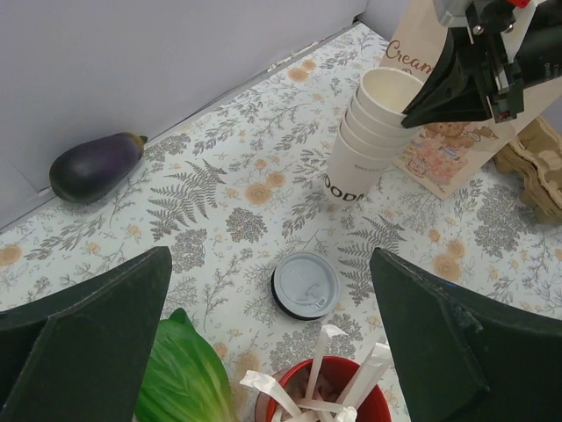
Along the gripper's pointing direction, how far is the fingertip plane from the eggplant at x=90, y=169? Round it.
About 26 centimeters
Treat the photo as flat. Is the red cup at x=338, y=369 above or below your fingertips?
Below
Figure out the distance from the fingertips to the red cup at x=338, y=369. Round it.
About 23 centimeters
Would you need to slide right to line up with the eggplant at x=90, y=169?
No
